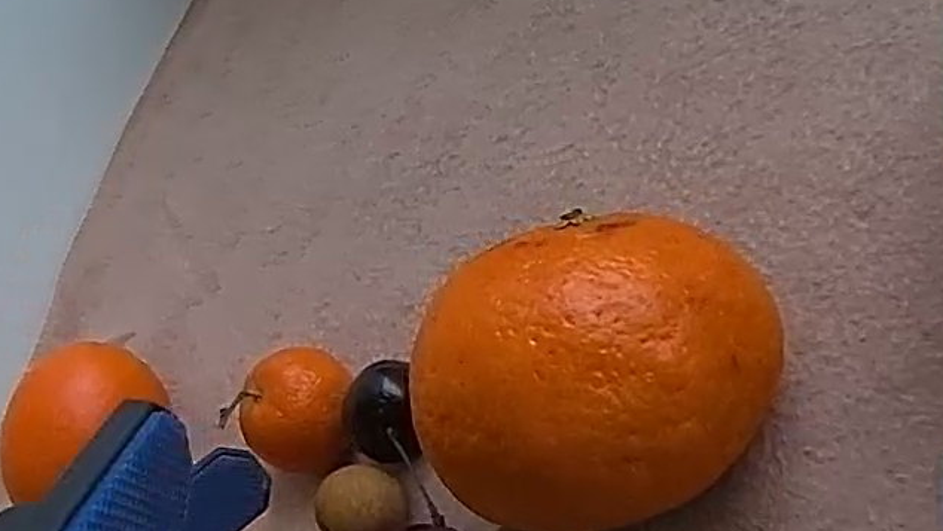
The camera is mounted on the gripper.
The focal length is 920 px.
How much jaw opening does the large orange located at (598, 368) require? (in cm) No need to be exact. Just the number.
7
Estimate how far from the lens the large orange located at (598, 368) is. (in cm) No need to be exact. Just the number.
15
